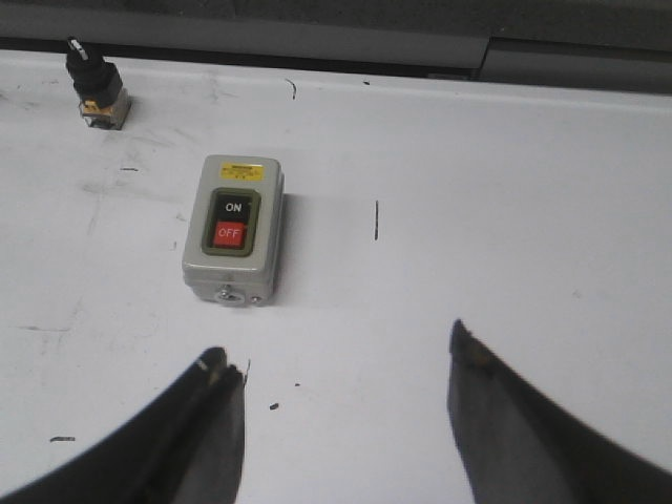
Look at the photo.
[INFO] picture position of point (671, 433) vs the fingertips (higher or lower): lower
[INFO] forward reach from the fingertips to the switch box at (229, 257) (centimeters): 20.7
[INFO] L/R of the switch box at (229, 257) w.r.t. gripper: left
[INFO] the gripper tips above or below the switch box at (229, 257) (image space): below
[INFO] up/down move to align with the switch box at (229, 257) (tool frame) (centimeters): down by 5.6
